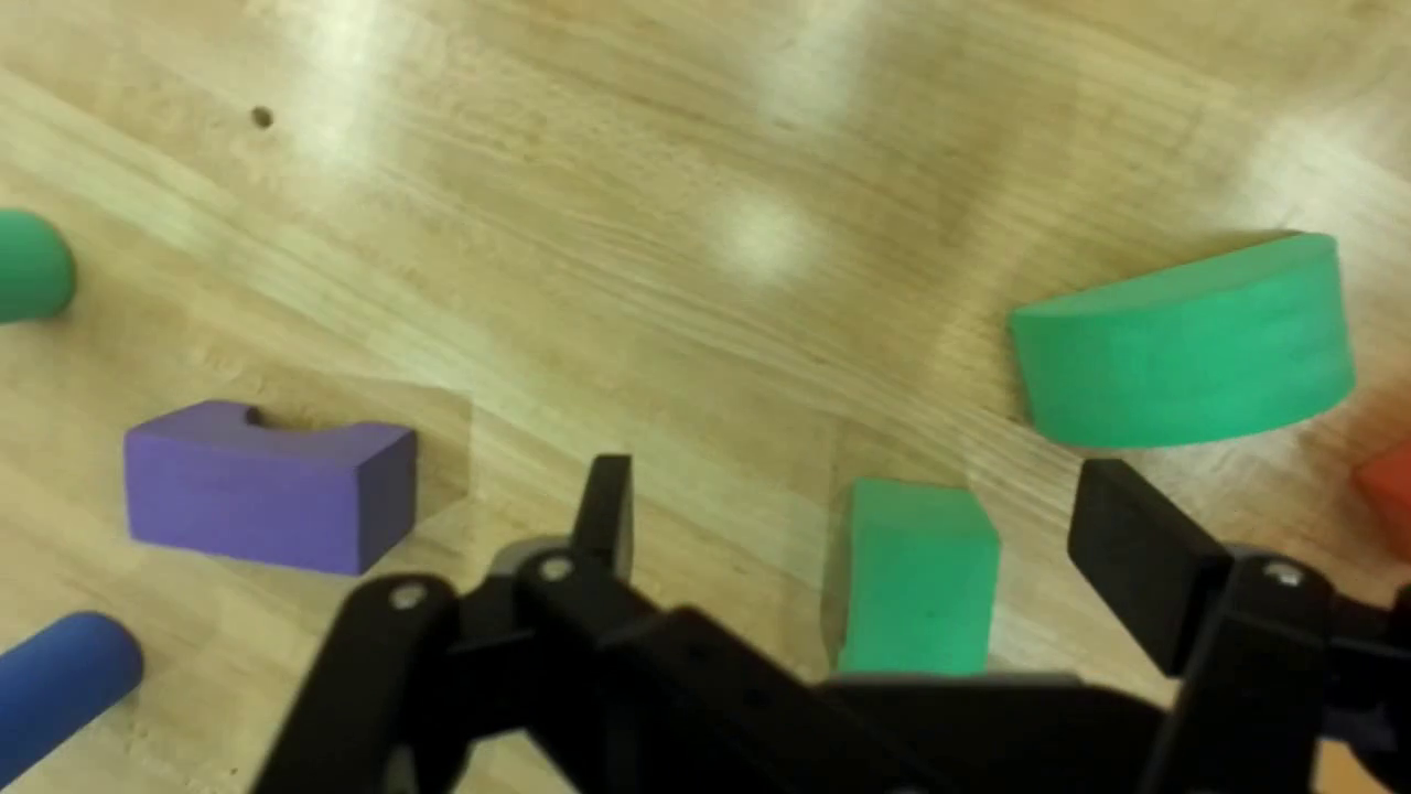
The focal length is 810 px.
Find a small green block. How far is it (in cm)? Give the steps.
Position in the image: (923, 586)
Edge pixels: (853, 575), (996, 586)
Span in the image = √((996 − 853)² + (586 − 575)²) = 143 px
Physical span ≈ 3.8 cm
Distance = focal length × physical span ÷ span in the image = 810 × 3.8 ÷ 143 = 21.5 cm
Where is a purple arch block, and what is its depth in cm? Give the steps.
Position in the image: (254, 484)
Edge pixels: (258, 562), (276, 428)
Span in the image = √((276 − 258)² + (562 − 428)²) = 135 px
Physical span ≈ 4.0 cm
Distance = focal length × physical span ÷ span in the image = 810 × 4.0 ÷ 135 = 24.0 cm
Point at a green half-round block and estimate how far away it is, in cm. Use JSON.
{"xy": [1185, 343], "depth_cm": 19.3}
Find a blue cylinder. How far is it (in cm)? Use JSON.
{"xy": [65, 684], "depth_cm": 28.2}
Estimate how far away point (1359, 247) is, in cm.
21.9
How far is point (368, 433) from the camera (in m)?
0.259
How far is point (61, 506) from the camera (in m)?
0.299
